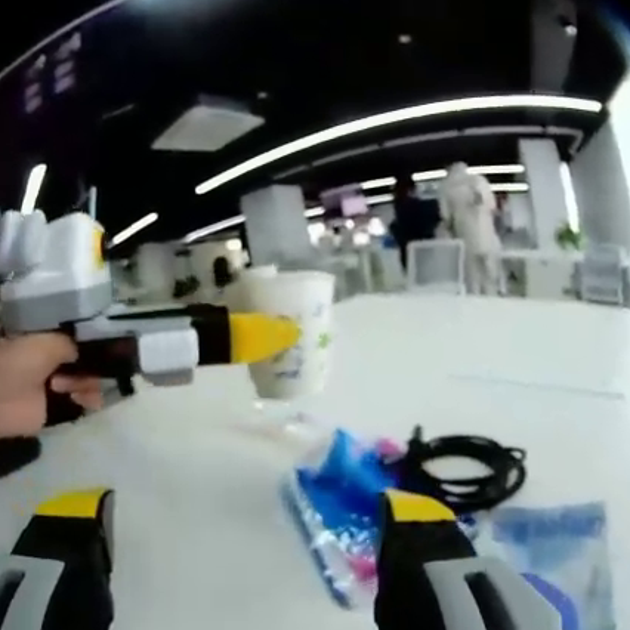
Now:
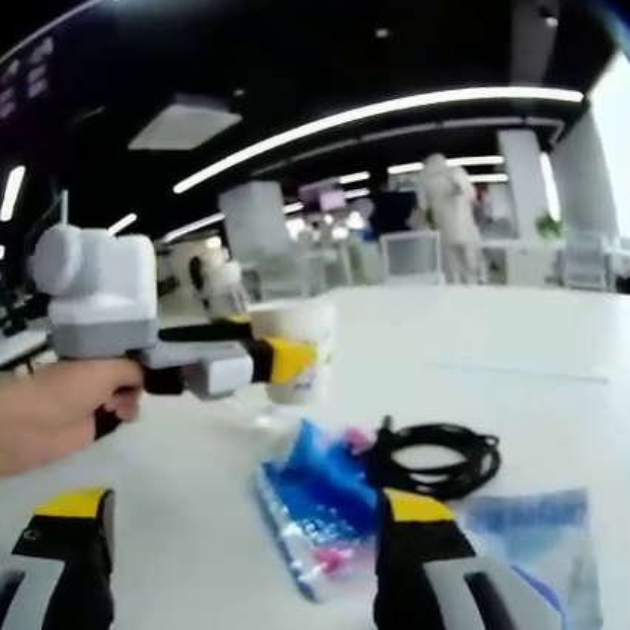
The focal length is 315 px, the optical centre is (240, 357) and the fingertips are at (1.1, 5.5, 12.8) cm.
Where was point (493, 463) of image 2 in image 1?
[518, 476]
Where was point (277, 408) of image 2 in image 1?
[306, 415]
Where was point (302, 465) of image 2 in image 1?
[335, 473]
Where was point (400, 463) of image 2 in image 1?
[430, 473]
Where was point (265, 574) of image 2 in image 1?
[298, 581]
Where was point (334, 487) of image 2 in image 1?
[367, 495]
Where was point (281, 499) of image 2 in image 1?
[315, 506]
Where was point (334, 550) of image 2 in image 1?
[367, 558]
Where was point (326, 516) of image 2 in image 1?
[359, 525]
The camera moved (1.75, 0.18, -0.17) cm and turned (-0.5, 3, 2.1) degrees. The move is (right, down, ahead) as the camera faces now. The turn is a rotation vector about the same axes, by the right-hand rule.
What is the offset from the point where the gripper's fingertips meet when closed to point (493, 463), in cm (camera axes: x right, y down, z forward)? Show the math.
Match in image 1: (518, 476)
Lens distortion: too large to triangulate
Depth ≈ 16.5 cm
Right of the camera ≈ 18.5 cm
Down from the camera ≈ 7.8 cm
From the fingertips = (right, down, depth) - fingertips = (18.5, 7.8, 16.5) - (1.1, 5.5, 12.8) = (17.4, 2.3, 3.7) cm
Would the fingertips close on that exact spot? no
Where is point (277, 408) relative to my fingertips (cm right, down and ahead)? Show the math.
Match in image 1: (306, 415)
Lens distortion: too large to triangulate
Depth ≈ 37.0 cm
Right of the camera ≈ 4.4 cm
Down from the camera ≈ 6.2 cm
From the fingertips = (right, down, depth) - fingertips = (4.4, 6.2, 37.0) - (1.1, 5.5, 12.8) = (3.3, 0.7, 24.2) cm
Would the fingertips close on that exact spot? no
